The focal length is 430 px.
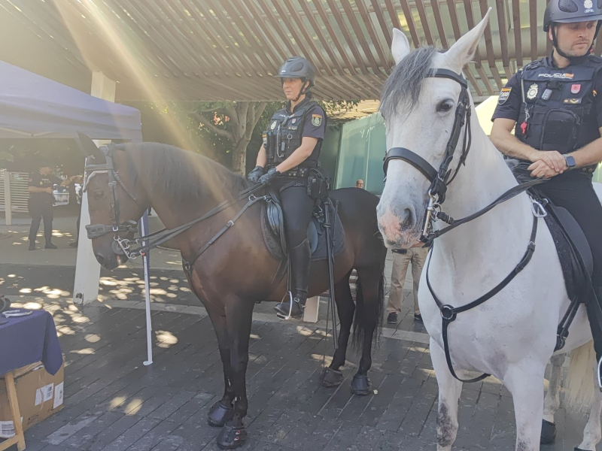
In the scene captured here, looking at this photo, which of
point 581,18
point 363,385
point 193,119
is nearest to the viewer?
point 581,18

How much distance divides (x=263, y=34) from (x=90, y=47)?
252 cm

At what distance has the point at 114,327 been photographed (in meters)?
5.66

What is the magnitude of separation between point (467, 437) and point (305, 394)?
4.72 feet

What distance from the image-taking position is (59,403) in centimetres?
368

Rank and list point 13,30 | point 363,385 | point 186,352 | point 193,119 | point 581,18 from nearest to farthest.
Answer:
point 581,18
point 363,385
point 186,352
point 13,30
point 193,119

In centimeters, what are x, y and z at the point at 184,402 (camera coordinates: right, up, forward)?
(-104, -159, 387)

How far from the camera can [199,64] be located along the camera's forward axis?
6.28m

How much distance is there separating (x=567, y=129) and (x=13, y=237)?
13.6 metres

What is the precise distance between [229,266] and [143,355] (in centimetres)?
229

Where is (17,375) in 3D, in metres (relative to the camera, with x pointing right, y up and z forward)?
(-2.19, -1.16, 3.32)

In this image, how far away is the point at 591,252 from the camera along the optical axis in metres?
2.27

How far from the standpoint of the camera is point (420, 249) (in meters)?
6.05

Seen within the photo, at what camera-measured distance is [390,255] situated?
37.2 ft

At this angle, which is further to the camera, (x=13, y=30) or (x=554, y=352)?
(x=13, y=30)

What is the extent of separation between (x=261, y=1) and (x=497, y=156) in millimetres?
4001

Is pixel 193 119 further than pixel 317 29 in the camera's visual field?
Yes

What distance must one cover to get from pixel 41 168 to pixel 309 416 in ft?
33.7

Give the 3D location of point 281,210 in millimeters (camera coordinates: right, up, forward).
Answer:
(-162, 120, 3510)

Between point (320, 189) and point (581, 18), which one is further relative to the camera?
point (320, 189)

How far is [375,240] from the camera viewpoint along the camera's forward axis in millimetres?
4375

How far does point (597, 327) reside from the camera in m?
2.31

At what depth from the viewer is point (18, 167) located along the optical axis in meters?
18.8
